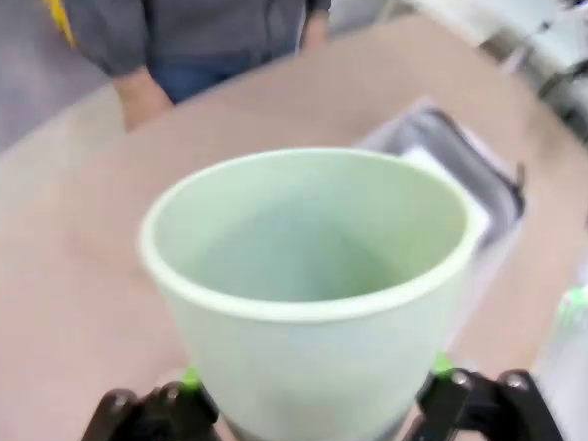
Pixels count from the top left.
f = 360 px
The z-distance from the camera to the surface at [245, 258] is one hundred twenty millimetres.
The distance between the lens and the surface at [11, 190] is one thousand one hundred forty millimetres.
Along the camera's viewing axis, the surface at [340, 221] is one hundred twenty-two millimetres out.
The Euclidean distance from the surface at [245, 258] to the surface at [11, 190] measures one thousand five hundred thirty-two millimetres.
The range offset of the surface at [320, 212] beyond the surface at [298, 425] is forty millimetres.
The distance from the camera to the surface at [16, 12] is one thousand seven hundred twelve millimetres.
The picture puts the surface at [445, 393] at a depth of eighty-eight millimetres.
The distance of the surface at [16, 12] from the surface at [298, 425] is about three thousand thirty-three millimetres.
